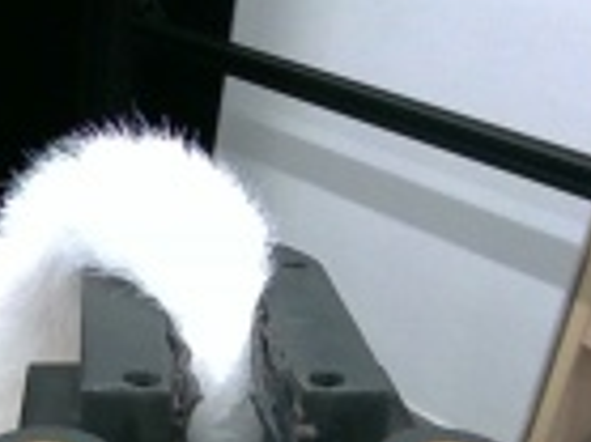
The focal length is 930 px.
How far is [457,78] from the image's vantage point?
1.460 m

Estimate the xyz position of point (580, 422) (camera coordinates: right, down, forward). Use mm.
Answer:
(490, 359, 1742)

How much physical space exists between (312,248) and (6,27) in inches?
26.78

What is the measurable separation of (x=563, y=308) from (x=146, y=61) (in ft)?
2.450

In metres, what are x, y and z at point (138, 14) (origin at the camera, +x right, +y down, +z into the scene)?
(-0.246, -0.319, 1.422)

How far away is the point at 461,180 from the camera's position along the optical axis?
5.008 feet

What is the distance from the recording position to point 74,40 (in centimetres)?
165.7

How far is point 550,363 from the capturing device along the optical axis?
1554 mm

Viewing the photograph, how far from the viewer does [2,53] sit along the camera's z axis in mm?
1546

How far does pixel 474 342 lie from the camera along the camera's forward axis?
1.605 m

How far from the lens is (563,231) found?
145.5 centimetres

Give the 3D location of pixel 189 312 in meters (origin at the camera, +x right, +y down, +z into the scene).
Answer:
(-0.011, 0.009, 0.095)

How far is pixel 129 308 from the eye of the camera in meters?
0.093

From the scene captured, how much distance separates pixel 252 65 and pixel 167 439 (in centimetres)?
126.9

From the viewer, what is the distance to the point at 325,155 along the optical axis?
1.666m
